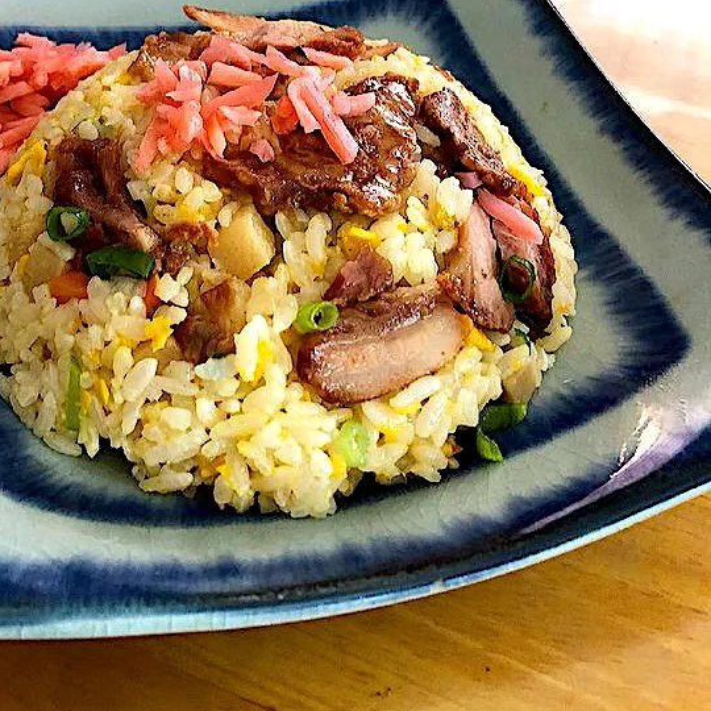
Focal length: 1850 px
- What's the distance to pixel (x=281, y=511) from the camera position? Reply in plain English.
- Maybe 412 mm.
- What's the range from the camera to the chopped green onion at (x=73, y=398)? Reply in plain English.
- 426 mm, roughly.
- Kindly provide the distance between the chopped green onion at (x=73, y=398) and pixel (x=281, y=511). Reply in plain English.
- roughly 55 mm
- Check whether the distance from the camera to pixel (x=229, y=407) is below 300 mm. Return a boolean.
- false
